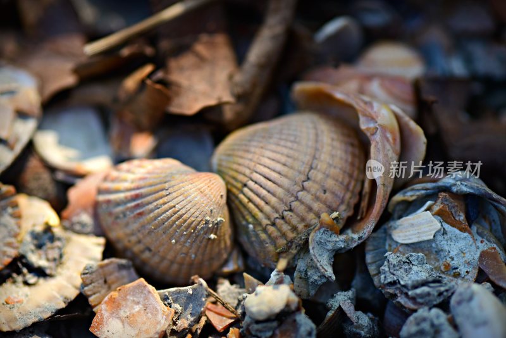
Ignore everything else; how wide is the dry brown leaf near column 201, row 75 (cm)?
1.9
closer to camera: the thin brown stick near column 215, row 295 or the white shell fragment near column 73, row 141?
thin brown stick
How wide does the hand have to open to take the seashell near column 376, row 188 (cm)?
2.9
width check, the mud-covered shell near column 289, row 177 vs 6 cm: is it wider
no
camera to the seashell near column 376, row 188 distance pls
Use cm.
12.3
